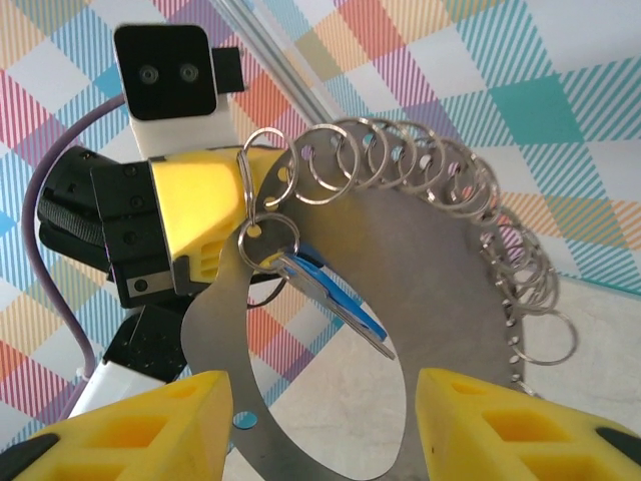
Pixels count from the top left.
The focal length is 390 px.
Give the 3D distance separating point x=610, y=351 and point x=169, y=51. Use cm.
59.9 centimetres.
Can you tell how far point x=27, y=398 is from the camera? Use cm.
72.3 centimetres.
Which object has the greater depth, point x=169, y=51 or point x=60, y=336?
Point x=60, y=336.
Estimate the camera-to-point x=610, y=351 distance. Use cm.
50.4 centimetres.
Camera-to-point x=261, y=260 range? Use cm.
12.3 centimetres.
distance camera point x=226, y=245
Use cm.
12.6 centimetres.
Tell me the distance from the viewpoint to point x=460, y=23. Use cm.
43.0 centimetres.
